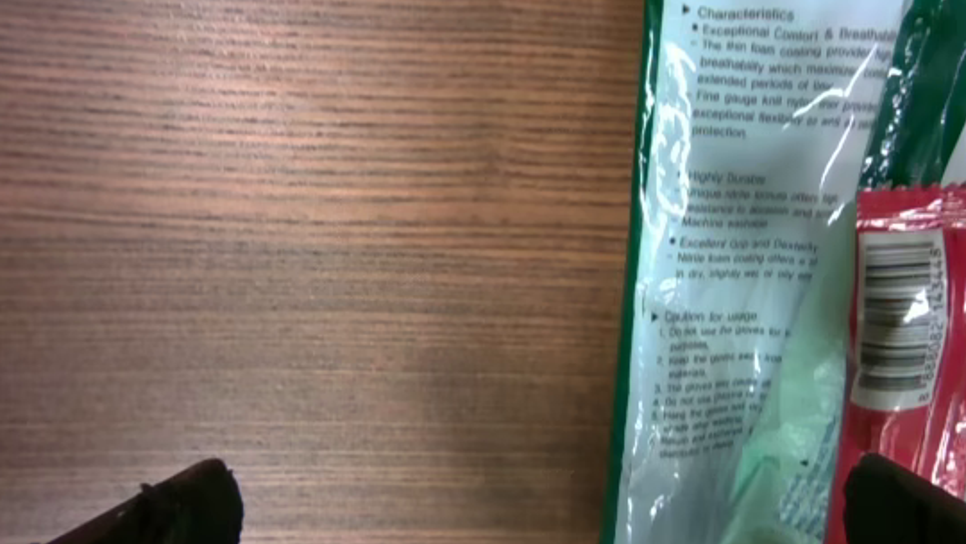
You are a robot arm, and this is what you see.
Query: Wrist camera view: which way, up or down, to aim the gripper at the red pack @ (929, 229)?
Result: up
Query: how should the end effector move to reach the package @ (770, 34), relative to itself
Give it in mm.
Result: 49 millimetres right, then 66 millimetres up, then 64 millimetres forward
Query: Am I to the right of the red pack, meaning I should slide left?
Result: no
